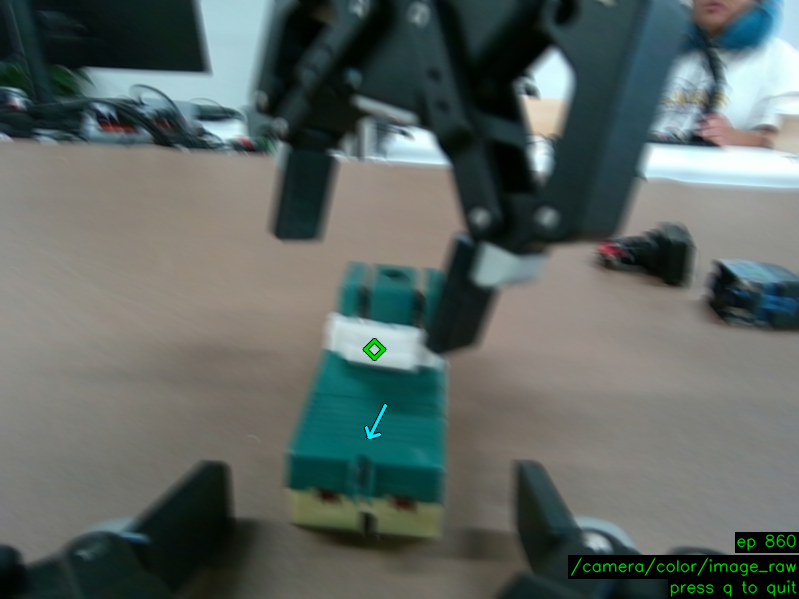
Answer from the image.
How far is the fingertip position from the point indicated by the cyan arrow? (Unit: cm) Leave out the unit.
3.4
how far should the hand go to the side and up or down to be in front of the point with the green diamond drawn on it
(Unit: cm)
0.1 right / 4.9 up
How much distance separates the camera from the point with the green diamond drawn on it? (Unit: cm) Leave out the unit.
15.7
